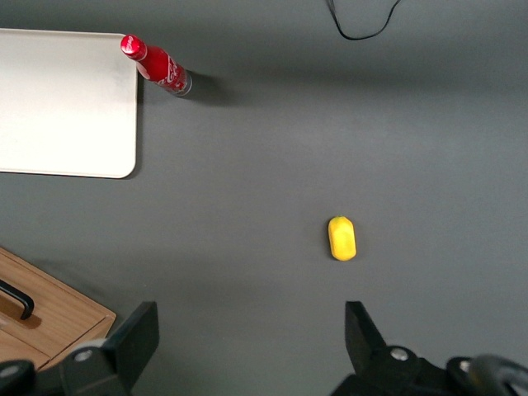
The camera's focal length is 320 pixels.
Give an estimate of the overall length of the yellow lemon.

Probably 8.3 centimetres.

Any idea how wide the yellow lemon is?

Best guess: 4.8 centimetres.

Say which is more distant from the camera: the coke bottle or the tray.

The more distant is the tray.

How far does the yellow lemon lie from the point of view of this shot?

Depth: 55.9 centimetres.

